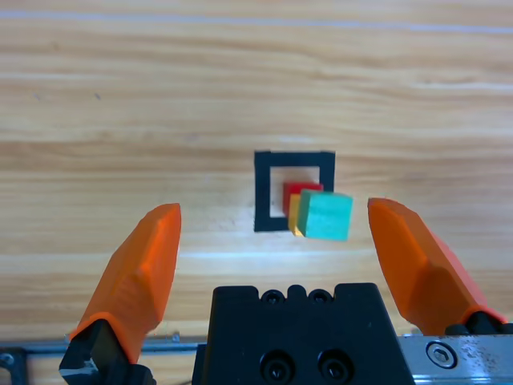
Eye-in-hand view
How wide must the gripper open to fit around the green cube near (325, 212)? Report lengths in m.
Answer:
0.052 m
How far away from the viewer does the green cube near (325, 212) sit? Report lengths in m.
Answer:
0.325 m
